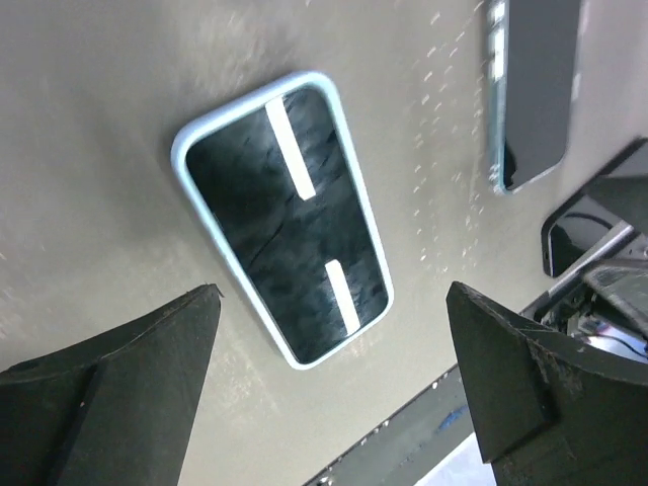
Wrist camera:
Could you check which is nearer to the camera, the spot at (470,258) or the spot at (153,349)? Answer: the spot at (153,349)
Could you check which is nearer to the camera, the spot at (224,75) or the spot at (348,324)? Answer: the spot at (224,75)
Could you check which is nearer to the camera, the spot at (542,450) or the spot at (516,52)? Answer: the spot at (542,450)
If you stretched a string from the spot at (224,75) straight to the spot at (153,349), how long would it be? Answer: 11.2 centimeters
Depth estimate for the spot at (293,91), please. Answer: 16.3 centimeters
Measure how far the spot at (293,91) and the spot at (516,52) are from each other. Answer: 14.2 centimeters
